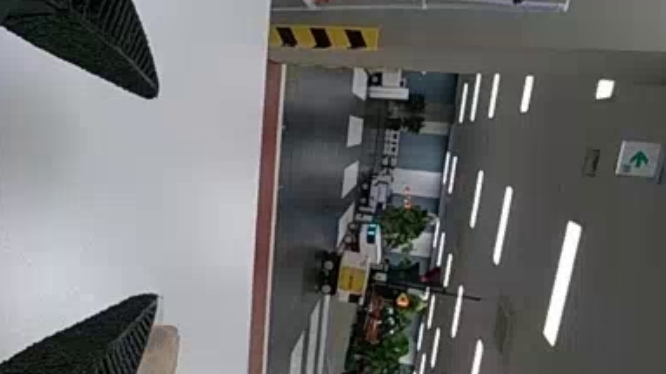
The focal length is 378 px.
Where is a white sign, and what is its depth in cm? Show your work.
Pixel: (652, 148)
Opposite edges: (637, 177), (640, 142)
Size in pixels = √((640 - 637)² + (177 - 142)²) = 35 px
True size ≈ 22.9 cm
Distance from the camera = focal length · true size / size in pixels = 378 · 22.9 / 35 = 247.3 cm
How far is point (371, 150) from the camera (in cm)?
1033.0
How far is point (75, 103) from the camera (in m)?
0.23
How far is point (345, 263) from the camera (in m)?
5.53
